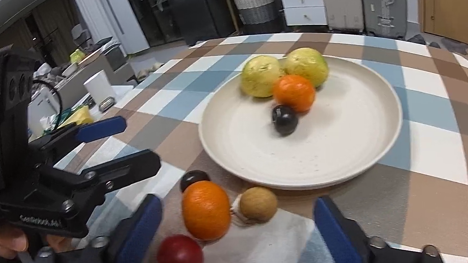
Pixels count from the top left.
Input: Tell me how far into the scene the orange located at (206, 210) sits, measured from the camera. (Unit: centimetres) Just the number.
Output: 12.7
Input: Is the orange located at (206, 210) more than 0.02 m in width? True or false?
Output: true
